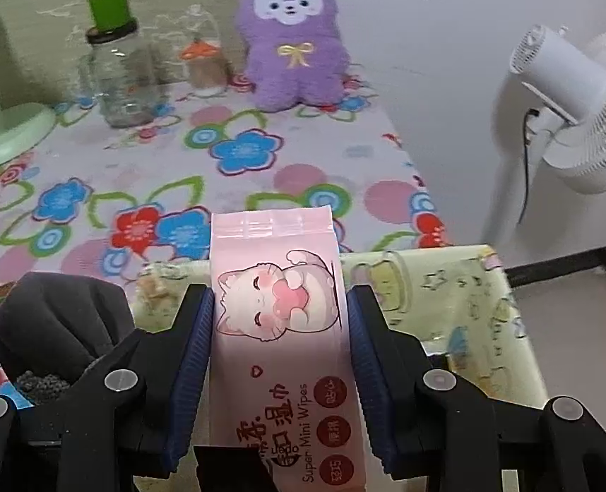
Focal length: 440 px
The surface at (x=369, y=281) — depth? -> 9.2 in
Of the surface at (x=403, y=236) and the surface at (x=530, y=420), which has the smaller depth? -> the surface at (x=530, y=420)
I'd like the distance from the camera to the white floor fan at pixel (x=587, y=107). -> 21.1 in
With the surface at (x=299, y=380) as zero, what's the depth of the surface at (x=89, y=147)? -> 15.9 in
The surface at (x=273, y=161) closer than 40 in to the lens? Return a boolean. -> true
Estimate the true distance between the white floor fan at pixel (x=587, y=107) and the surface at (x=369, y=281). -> 21.6 in
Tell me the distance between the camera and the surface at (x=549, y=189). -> 36.5 in
